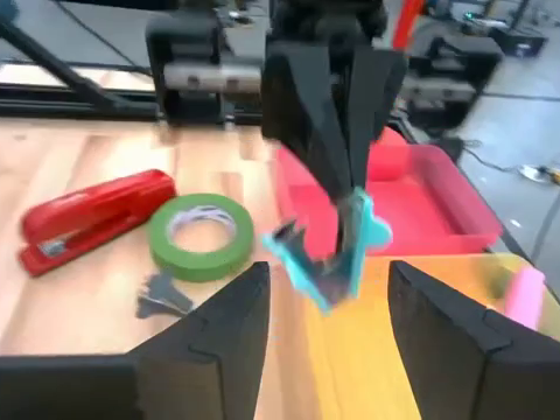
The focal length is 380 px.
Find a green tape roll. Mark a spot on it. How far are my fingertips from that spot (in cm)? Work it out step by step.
Where the fingertips would meet: at (332, 277), depth ~ 10.9 cm
Green tape roll: at (200, 267), depth ~ 40.0 cm
Forward = object depth - fingertip depth = 40.0 - 10.9 = 29.1 cm
Right of the fingertips ~ -11.2 cm
Down from the fingertips ~ 4.0 cm
Distance = sqrt(forward**2 + right**2 + down**2) = sqrt(29.1**2 + (-11.2)**2 + 4.0**2) = 31.4 cm
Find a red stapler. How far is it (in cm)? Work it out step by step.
Position in the image: (78, 221)
Edges: (81, 191), (106, 241)
Size in pixels = sqrt((106 - 81)**2 + (241 - 191)**2) = 56 px
Physical size ~ 6.2 cm
Distance from the camera = focal length * physical size / size in pixels = 380 * 6.2 / 56 = 42.1 cm
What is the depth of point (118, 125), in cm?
60.9
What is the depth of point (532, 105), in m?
3.063
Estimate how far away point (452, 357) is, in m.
0.072
